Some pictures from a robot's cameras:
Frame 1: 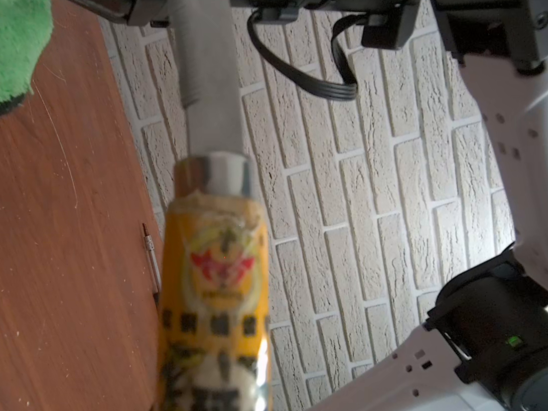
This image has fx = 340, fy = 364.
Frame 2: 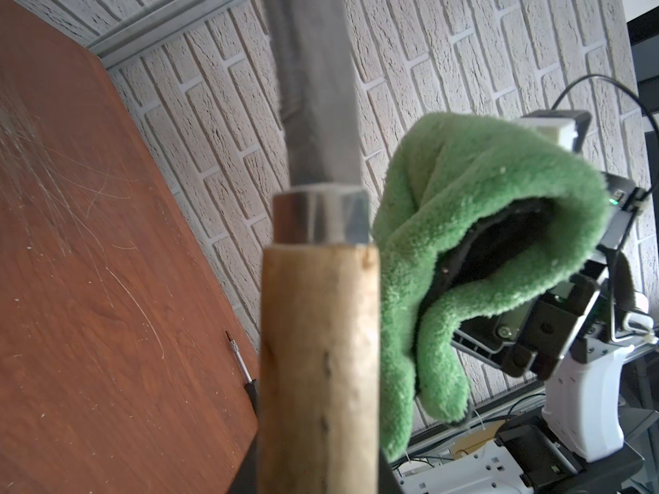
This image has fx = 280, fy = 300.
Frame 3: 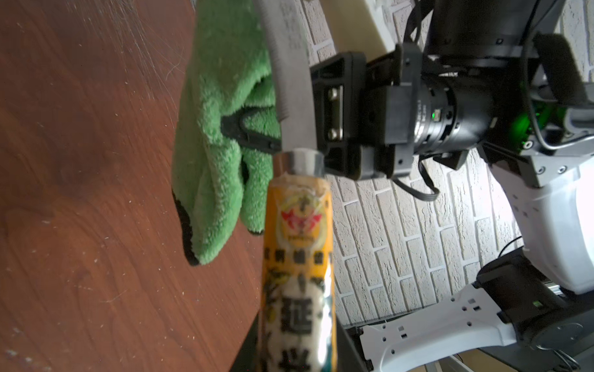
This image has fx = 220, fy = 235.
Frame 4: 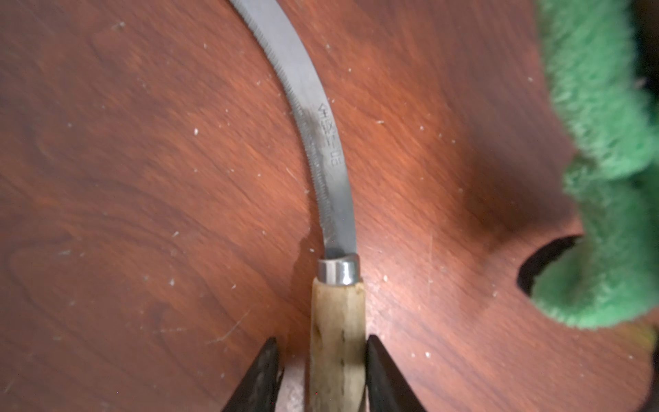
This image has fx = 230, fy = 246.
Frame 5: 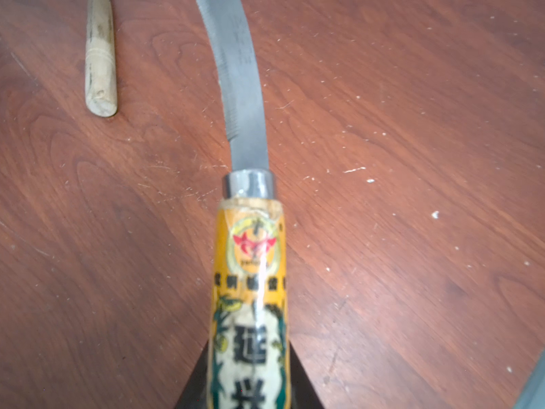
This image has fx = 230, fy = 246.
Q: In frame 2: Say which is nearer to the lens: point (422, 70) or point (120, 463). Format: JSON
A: {"value": "point (120, 463)"}
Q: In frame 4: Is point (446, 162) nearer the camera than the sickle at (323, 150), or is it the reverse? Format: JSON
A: {"value": "sickle at (323, 150)"}
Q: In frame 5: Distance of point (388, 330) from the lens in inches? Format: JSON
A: {"value_in": 6.6}
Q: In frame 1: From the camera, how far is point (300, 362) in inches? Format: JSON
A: {"value_in": 26.6}
